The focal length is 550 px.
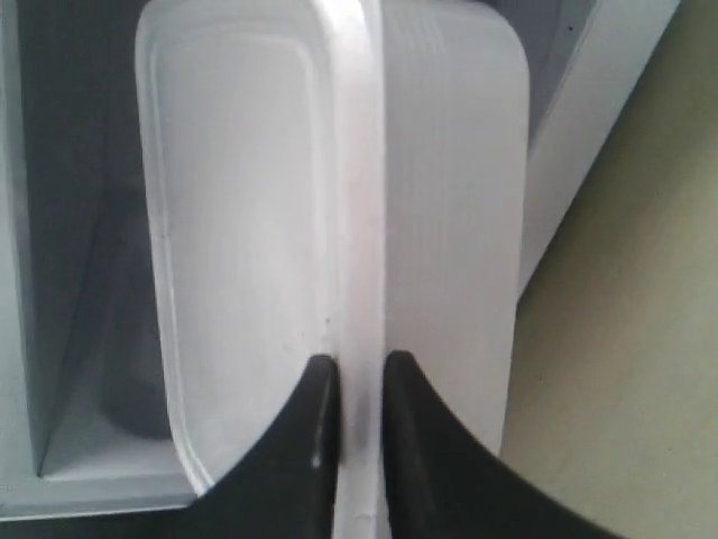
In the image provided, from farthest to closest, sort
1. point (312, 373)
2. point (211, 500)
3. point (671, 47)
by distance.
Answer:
point (671, 47) > point (312, 373) > point (211, 500)

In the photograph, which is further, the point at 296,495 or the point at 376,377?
the point at 376,377

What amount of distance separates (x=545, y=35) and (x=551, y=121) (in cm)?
3.2

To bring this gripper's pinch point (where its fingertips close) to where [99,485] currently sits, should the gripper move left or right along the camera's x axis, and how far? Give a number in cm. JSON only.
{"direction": "left", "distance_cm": 11.4}

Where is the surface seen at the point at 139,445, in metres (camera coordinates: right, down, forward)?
(-0.105, 0.096, 0.269)

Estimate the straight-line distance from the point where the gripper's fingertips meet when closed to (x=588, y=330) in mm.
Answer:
164

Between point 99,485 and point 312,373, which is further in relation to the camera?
point 99,485

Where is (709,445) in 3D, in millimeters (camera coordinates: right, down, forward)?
(119, 68, 189)

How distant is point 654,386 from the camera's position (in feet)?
0.69

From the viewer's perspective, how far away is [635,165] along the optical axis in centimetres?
23.2

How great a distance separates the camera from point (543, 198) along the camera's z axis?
9.04 inches

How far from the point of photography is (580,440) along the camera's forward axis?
244 mm

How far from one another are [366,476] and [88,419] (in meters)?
0.21

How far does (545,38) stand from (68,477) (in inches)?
10.67

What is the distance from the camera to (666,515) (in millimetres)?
201

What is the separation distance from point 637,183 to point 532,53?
0.07 metres

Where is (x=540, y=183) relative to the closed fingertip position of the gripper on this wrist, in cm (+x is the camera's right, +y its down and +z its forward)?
(7.4, -5.7, 10.4)

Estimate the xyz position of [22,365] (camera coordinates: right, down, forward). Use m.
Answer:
(-0.135, 0.048, 0.225)

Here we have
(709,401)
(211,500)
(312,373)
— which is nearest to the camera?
(211,500)

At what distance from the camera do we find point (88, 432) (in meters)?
0.27

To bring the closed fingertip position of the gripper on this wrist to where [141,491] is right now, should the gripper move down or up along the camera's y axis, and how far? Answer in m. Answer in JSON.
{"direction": "down", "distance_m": 0.078}

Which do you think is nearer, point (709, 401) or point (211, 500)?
point (211, 500)

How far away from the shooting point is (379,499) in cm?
11.5

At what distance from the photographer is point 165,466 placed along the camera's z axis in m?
0.26

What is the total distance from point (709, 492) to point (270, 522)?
0.19 metres

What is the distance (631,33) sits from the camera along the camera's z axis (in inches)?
7.56
